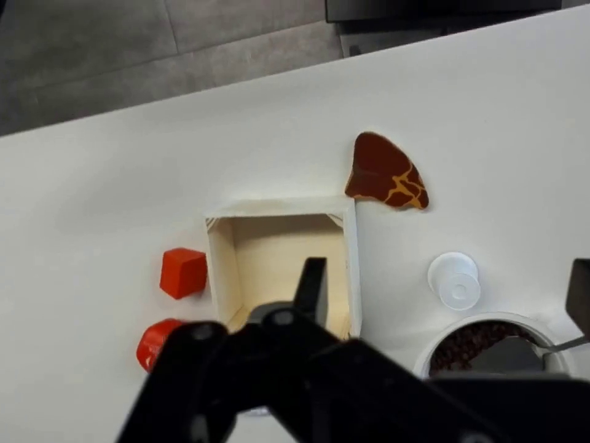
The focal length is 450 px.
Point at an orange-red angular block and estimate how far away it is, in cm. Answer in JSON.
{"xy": [182, 279], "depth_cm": 44.3}
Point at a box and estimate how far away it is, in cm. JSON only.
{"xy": [267, 232], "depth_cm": 45.9}
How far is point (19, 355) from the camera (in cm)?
52.5
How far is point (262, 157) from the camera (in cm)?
44.5
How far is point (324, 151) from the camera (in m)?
0.44
